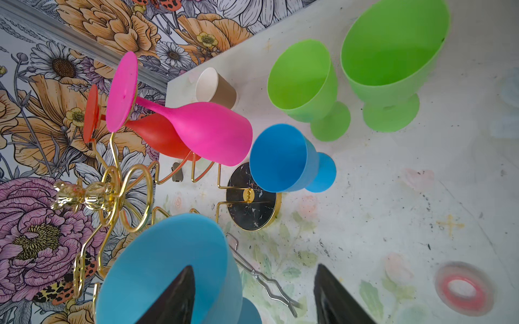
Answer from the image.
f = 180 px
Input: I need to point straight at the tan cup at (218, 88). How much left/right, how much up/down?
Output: 8 cm left, 6 cm up
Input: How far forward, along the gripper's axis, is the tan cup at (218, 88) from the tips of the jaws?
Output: 42 cm
